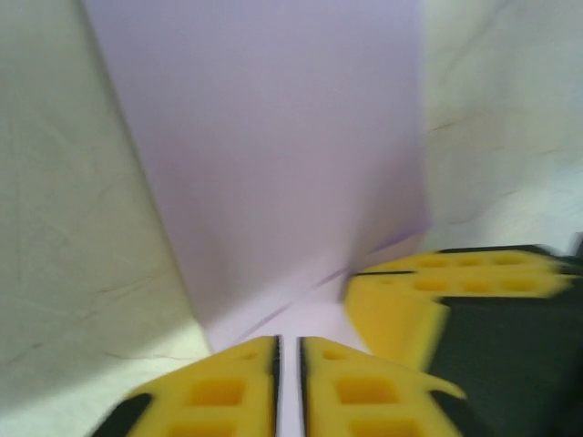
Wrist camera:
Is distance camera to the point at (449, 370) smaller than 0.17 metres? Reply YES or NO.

YES.

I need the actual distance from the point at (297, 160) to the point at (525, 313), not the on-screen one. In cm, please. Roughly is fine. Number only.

7

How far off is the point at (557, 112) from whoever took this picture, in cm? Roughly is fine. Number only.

18

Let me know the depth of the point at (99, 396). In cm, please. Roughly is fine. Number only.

9

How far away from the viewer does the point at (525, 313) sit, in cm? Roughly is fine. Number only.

9

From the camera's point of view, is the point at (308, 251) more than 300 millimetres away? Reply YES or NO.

NO.

